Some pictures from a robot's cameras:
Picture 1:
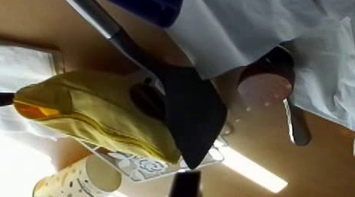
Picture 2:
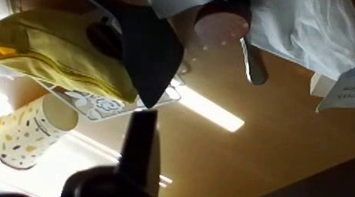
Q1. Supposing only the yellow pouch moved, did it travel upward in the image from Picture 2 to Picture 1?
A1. No.

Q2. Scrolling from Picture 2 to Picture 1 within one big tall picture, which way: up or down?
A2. Up.

